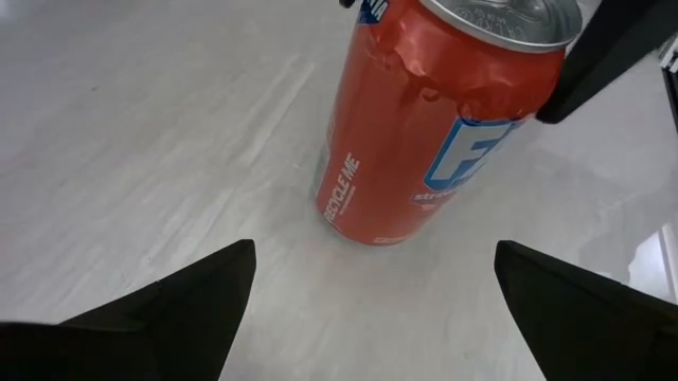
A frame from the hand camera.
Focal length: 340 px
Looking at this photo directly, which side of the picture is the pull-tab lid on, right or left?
Right.

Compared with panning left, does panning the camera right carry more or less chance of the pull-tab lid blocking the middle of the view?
More.

